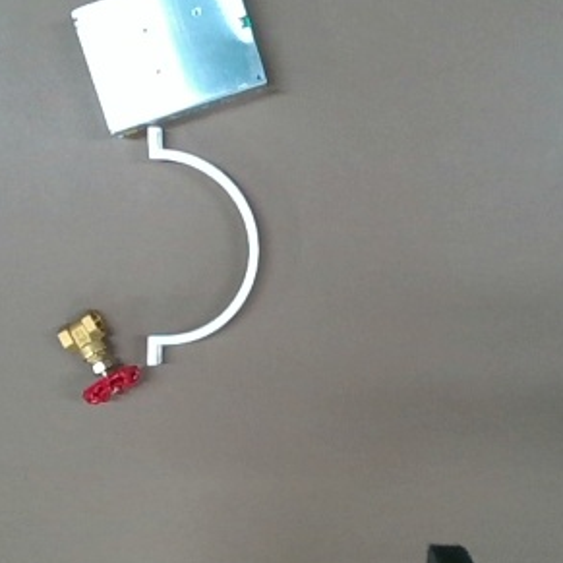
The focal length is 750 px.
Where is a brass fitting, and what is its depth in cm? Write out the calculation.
Location: (84, 337)
Opposite edges: (76, 321), (106, 373)
Size in pixels = √((106 − 76)² + (373 − 321)²) = 60 px
Real size ≈ 5.1 cm
Depth = focal length × real size / size in pixels = 750 × 5.1 / 60 = 63.7 cm
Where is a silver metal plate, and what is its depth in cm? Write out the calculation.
Location: (171, 51)
Opposite edges: (92, 75), (247, 21)
Size in pixels = √((247 − 92)² + (75 − 21)²) = 164 px
Real size ≈ 12.8 cm
Depth = focal length × real size / size in pixels = 750 × 12.8 / 164 = 58.5 cm
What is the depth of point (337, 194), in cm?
63.0
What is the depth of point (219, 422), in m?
0.663
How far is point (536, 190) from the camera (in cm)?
62.4
